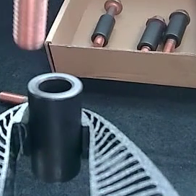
Input: What's the camera's distance to the box @ (136,63), in cm? Roughly is fine.
Output: Estimated at 28 centimeters.
Input: Longest side of the black sleeve @ (55,128) — how long, in cm? Roughly is fine.
Output: About 4 centimeters, I think.
Input: Tell me the distance between the camera and the loose bolt @ (12,97). I need it in cm. Roughly is fine.
Output: The depth is 30 centimeters.
Input: How wide do my fingers need to spread to hold the black sleeve @ (55,128), in cm? Roughly is fine.
Output: Something like 2 centimeters.
